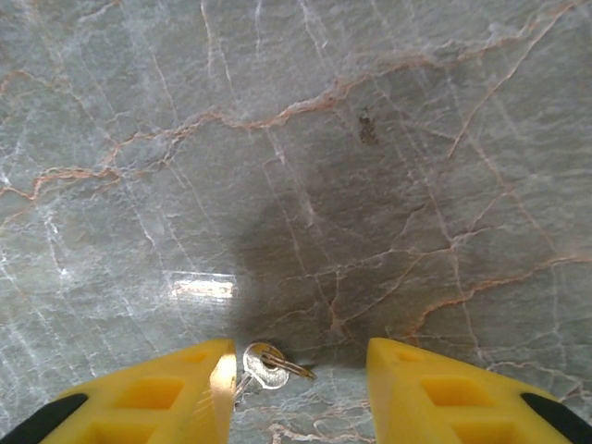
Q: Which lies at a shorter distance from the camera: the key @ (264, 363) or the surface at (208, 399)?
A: surface at (208, 399)
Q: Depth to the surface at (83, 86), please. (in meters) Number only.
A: 0.090
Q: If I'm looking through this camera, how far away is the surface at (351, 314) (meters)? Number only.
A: 0.091
